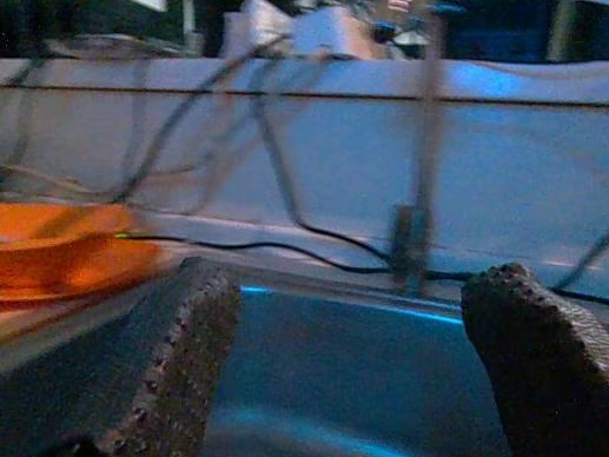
Looking at point x=106, y=187 and point x=189, y=431, what sits nearer the lens is point x=189, y=431.
Out of point x=337, y=30 and point x=149, y=183, the one further from the camera is point x=149, y=183.
Between point x=547, y=150 and point x=483, y=306, the greater distance from the camera belongs to point x=547, y=150.
From where the picture was taken, point x=0, y=312 is about 40.3 cm away.
The segment joining point x=106, y=187 and point x=483, y=306 has a length of 65.1 cm.
